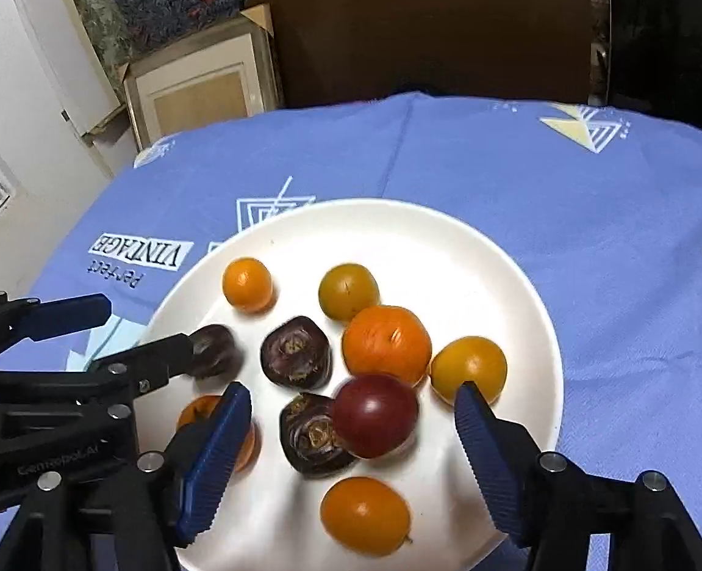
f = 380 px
The camera is separated from the red plum at (375, 414) by 137 millimeters.
With the spot at (227, 319) set to zero depth, the spot at (334, 96) sits at 702 millimeters.
Between the spot at (471, 286) and the spot at (326, 55), the one that lies farther from the camera is the spot at (326, 55).
The camera sees the spot at (476, 159) at a depth of 312 millimeters.
